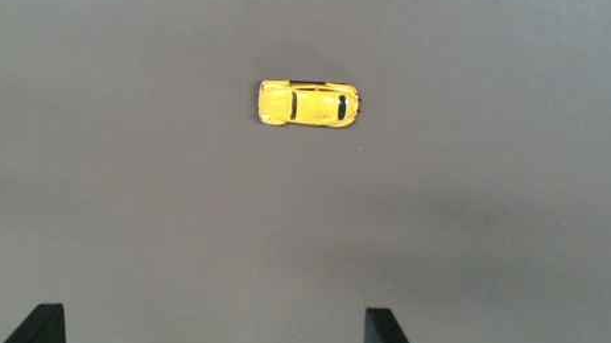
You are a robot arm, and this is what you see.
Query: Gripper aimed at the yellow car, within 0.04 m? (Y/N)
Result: N
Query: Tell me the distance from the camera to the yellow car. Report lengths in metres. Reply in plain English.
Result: I'd say 0.531 m.
